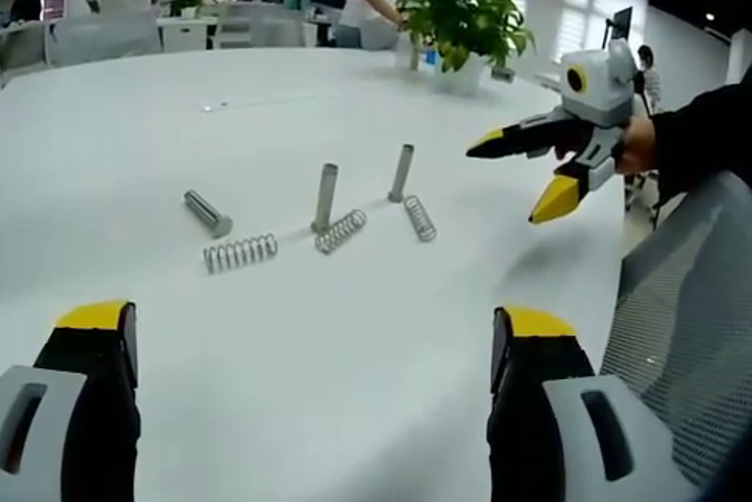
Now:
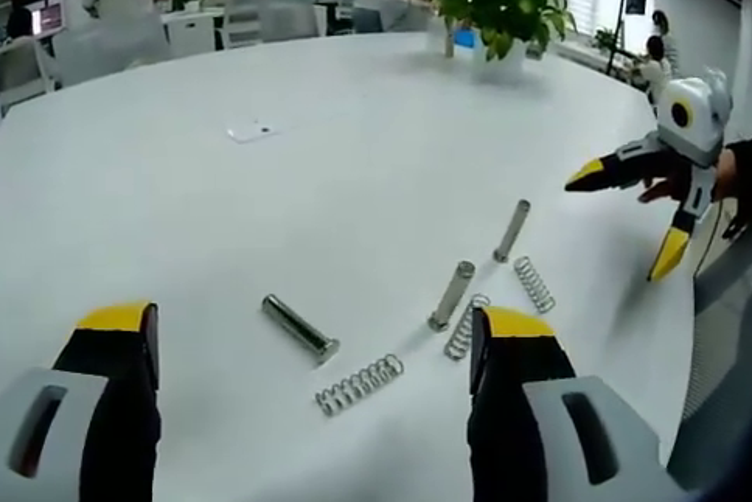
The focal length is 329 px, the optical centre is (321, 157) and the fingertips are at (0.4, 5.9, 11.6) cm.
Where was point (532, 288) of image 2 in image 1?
[416, 219]
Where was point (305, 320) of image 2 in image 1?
[210, 204]
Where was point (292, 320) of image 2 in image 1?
[200, 204]
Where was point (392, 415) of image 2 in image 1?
[264, 282]
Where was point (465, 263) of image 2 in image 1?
[331, 165]
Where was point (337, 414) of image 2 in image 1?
[218, 272]
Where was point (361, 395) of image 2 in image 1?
[239, 263]
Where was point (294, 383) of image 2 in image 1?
[193, 248]
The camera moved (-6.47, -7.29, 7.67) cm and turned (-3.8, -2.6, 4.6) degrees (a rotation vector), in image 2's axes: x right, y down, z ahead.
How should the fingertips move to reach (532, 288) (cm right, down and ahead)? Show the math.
Same point in image 1: (416, 219)
Lens distortion: too large to triangulate
Estimated depth ≈ 20.6 cm
Right of the camera ≈ 16.6 cm
Down from the camera ≈ 10.3 cm
Offset = (right, down, depth) - fingertips = (16.6, 10.3, 20.6) - (0.4, 5.9, 11.6) = (16.2, 4.4, 9.0) cm
Between the fingers? no
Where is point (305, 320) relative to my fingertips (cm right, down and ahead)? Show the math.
Same point in image 1: (210, 204)
Lens distortion: too large to triangulate
Estimated depth ≈ 18.7 cm
Right of the camera ≈ -1.0 cm
Down from the camera ≈ 10.1 cm
Offset = (right, down, depth) - fingertips = (-1.0, 10.1, 18.7) - (0.4, 5.9, 11.6) = (-1.4, 4.2, 7.1) cm
Between the fingers? no
